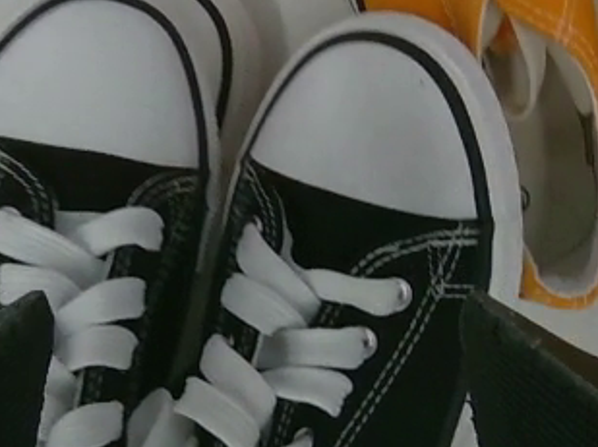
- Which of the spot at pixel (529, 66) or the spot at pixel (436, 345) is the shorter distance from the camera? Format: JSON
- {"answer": "spot at pixel (436, 345)"}
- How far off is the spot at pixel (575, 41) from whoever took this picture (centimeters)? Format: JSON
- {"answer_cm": 22.2}
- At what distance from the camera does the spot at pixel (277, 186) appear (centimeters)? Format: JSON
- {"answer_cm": 21.8}
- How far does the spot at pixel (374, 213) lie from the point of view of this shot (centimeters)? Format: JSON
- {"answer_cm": 20.9}
